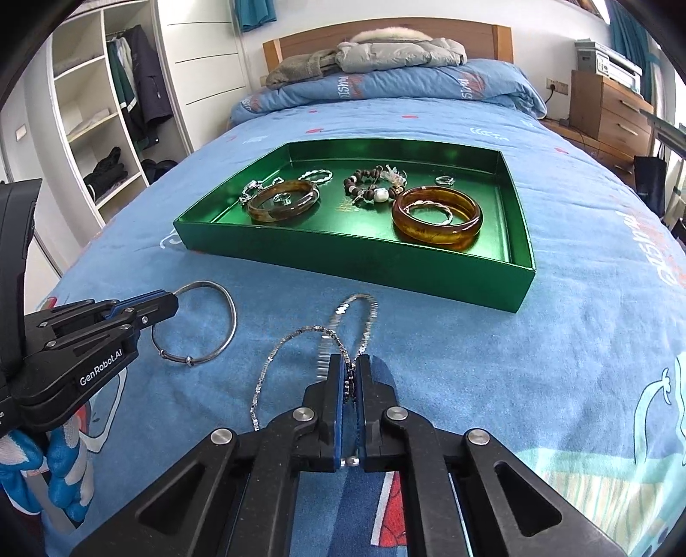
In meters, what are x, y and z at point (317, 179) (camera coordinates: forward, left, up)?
(0.297, 0.039, 0.136)

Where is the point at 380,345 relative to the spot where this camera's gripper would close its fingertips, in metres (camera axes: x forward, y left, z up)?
(0.009, -0.015, 0.008)

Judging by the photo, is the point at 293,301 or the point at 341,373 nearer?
the point at 341,373

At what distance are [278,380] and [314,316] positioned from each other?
0.045 meters

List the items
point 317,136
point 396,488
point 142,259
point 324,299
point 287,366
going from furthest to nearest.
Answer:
1. point 317,136
2. point 142,259
3. point 324,299
4. point 287,366
5. point 396,488

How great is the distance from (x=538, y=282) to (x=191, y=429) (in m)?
0.242

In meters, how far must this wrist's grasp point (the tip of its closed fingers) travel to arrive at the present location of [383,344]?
0.021

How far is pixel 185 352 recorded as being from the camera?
15.5 centimetres

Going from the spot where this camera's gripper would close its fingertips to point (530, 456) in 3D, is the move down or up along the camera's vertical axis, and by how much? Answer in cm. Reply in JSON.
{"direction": "down", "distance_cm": 4.0}

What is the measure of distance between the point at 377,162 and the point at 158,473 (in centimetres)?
38.2

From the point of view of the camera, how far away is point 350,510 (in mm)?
86

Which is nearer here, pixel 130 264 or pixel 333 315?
pixel 333 315

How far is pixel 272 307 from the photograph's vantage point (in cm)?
16.8

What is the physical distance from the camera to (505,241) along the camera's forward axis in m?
0.180

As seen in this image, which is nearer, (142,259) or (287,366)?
(287,366)

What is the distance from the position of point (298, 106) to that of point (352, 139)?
1071 mm

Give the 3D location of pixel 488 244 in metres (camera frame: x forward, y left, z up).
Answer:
(0.182, -0.107, 0.037)

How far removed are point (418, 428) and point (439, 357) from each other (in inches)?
2.55

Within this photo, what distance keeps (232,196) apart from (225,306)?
0.170m

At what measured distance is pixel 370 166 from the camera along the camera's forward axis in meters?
0.308

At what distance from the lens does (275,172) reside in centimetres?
33.8

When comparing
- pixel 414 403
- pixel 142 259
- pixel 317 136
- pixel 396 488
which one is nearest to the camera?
pixel 396 488

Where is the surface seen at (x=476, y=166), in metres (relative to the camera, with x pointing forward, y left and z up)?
(0.268, -0.154, 0.154)

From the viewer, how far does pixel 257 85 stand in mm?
1430

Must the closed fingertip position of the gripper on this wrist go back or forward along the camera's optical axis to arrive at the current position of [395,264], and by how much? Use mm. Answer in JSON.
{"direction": "forward", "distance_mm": 22}

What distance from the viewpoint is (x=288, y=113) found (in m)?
0.890

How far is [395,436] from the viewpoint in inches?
2.80
